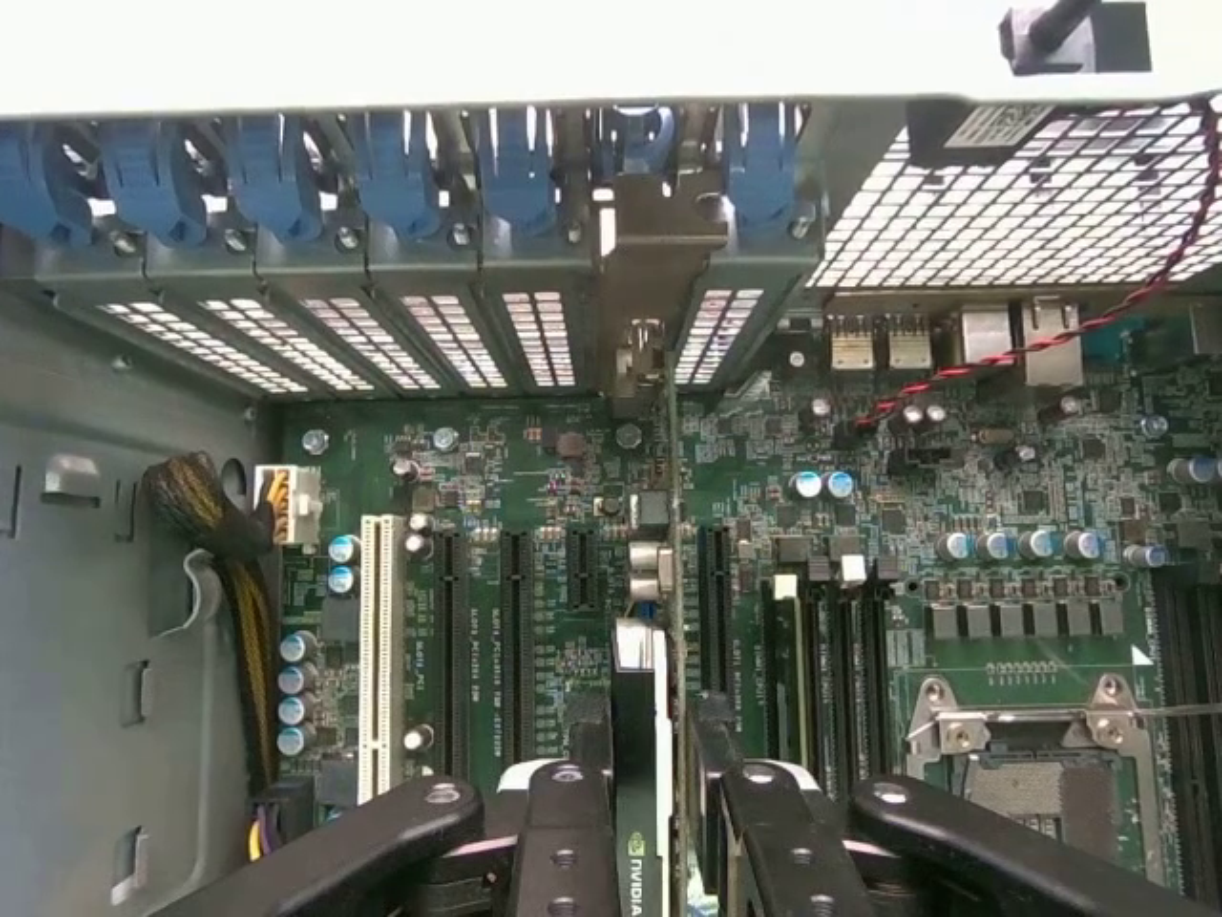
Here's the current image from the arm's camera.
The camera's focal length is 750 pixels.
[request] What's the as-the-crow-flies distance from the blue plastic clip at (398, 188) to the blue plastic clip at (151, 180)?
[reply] roughly 1.6in
